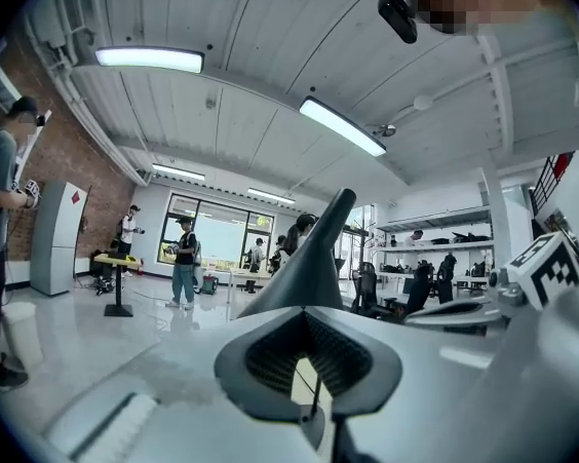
1. Tell me if the surface at (396, 181) is nearer to the camera than 6 meters. True or false?
true
2. Estimate the camera's range to the surface at (285, 137).
approx. 1.98 meters
3. Tell me the distance from the viewpoint to the surface at (404, 231).
approx. 2.38 meters
4. How far away does the surface at (292, 181) sit from the point where this was shot?
approx. 3.24 meters
5. Depth to the surface at (296, 174), please.
approx. 2.95 meters
6. How distant is the surface at (404, 231) from the surface at (396, 181)?
approx. 0.95 meters
7. Depth of the surface at (304, 157) from the viewer?
approx. 2.40 meters
8. Estimate the camera's range to the surface at (241, 274).
approx. 2.37 meters
